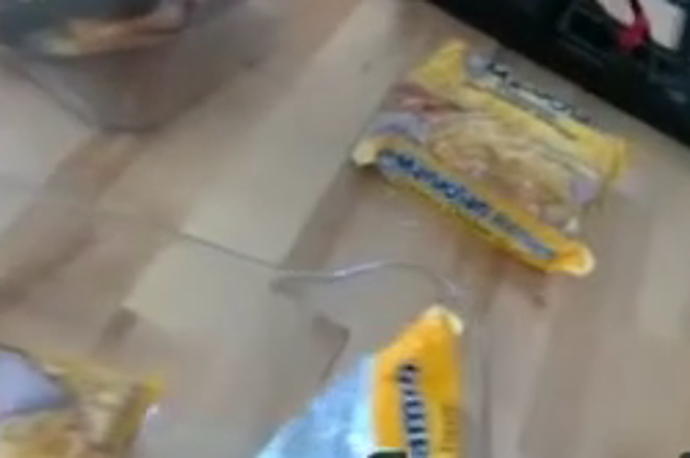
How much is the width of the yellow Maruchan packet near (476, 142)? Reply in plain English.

It measures about 12 centimeters.

